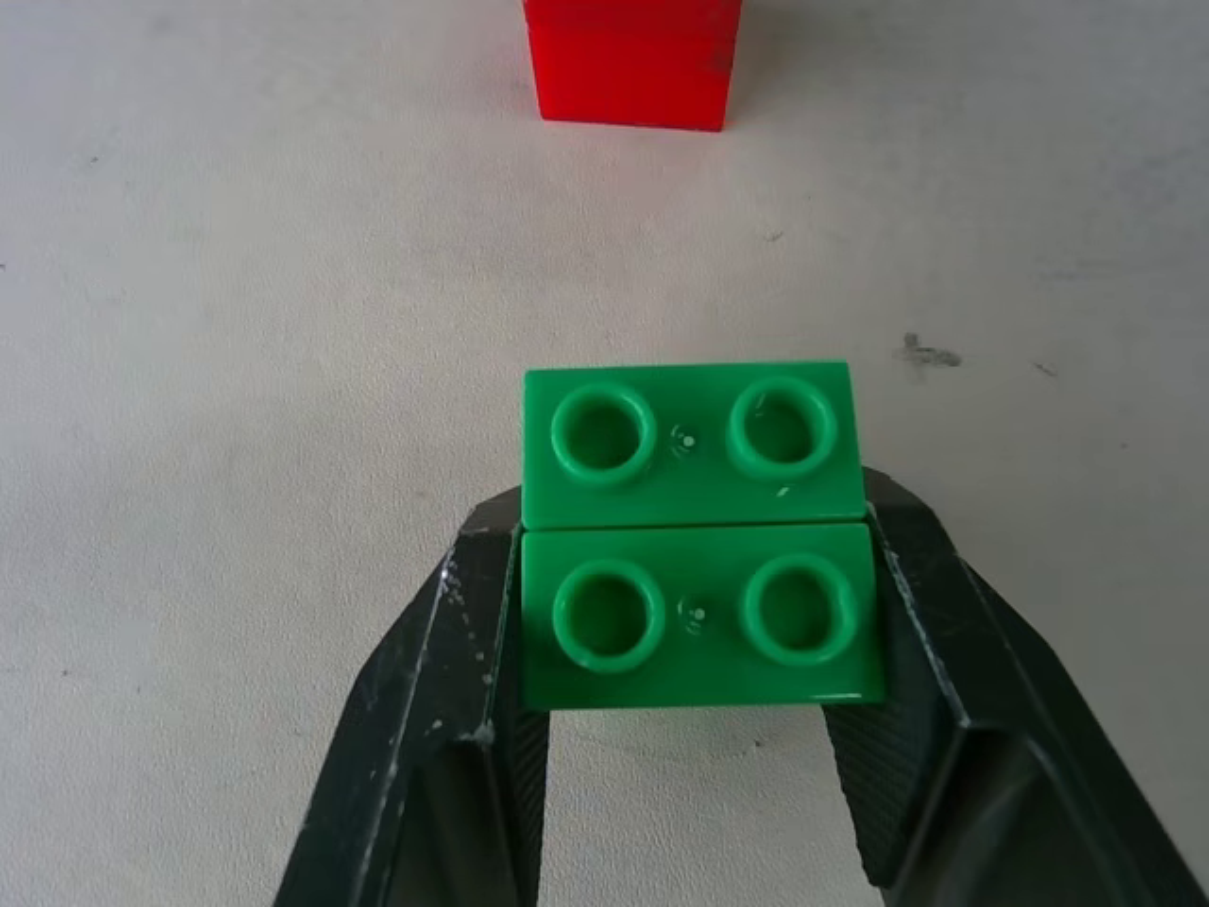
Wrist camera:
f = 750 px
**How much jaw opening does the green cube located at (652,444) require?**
0.6 in

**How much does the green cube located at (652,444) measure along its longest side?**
1.3 in

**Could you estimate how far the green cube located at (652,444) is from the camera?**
2.9 in

